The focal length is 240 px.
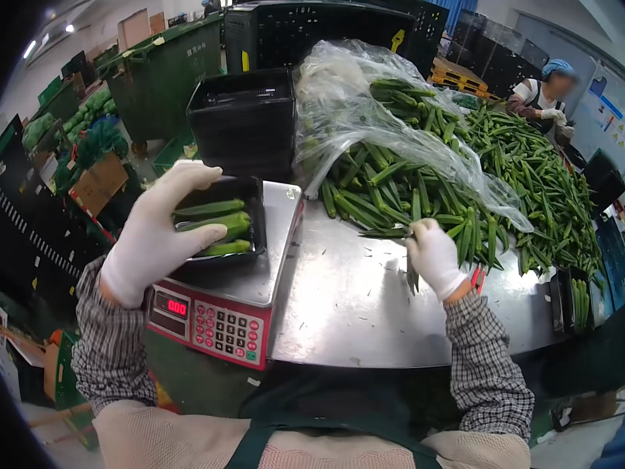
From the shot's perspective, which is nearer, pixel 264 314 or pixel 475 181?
pixel 264 314

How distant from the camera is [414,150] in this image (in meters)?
0.466

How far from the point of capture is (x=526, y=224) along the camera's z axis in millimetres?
456

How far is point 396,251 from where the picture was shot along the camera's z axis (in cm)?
47.6

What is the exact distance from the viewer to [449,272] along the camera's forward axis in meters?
0.307

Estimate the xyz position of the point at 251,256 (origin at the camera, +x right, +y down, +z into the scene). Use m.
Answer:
(-0.091, 0.033, 0.347)

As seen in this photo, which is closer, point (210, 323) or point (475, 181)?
point (210, 323)

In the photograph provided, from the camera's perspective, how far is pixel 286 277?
44.3 centimetres

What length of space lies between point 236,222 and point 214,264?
0.073 m

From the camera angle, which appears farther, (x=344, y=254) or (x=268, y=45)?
(x=268, y=45)

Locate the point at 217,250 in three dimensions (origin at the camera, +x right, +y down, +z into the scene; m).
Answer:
(-0.139, 0.023, 0.327)

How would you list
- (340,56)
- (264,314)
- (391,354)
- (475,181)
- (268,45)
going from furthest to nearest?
(268,45)
(475,181)
(340,56)
(391,354)
(264,314)

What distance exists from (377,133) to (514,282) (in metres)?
0.509

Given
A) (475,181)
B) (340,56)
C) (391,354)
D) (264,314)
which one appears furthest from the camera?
(475,181)

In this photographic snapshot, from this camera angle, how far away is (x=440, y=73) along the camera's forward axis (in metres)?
3.210

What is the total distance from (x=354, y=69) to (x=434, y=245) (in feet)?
1.369

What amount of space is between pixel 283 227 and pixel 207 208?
0.431 ft

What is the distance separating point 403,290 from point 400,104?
1.523ft

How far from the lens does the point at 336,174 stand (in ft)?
1.745

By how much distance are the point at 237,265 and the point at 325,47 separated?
0.512 metres

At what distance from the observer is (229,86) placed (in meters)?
0.431

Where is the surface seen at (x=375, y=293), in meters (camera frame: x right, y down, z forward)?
(0.115, 0.111, 0.427)

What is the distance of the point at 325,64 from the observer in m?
0.427
